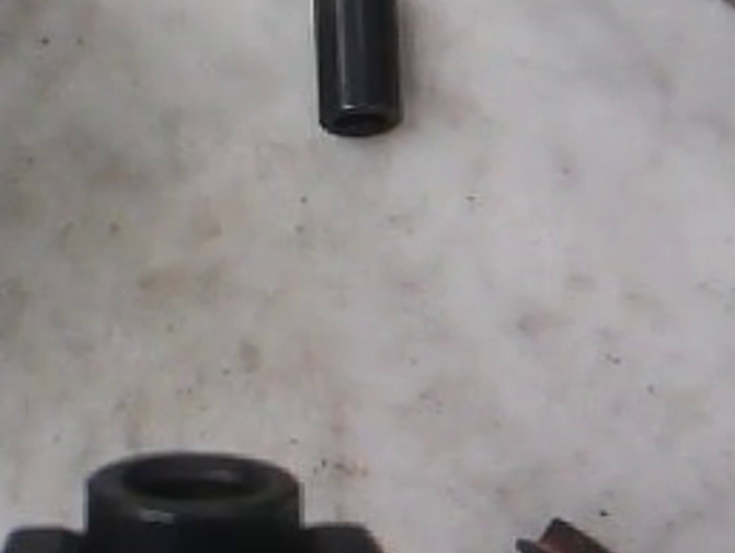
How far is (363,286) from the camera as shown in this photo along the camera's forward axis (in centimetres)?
29.7

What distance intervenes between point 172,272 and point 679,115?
11.1cm

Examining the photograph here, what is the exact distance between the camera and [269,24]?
31.3 cm

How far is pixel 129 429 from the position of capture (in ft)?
0.972

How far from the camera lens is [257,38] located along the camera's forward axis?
31.3 centimetres

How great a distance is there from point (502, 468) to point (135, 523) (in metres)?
0.185

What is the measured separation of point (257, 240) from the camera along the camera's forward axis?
302mm

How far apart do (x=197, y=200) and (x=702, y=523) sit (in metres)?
0.122

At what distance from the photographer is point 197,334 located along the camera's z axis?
0.981ft

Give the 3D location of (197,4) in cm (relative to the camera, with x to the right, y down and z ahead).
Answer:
(-3.9, -6.3, 31.6)

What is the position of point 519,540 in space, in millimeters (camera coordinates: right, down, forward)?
(29, 50, 273)

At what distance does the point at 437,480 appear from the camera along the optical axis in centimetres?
28.7

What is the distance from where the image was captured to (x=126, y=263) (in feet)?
0.999

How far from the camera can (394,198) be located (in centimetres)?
30.1

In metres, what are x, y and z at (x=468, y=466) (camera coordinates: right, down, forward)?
(0.020, 0.038, 0.287)

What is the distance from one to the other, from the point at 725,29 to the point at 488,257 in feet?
0.223
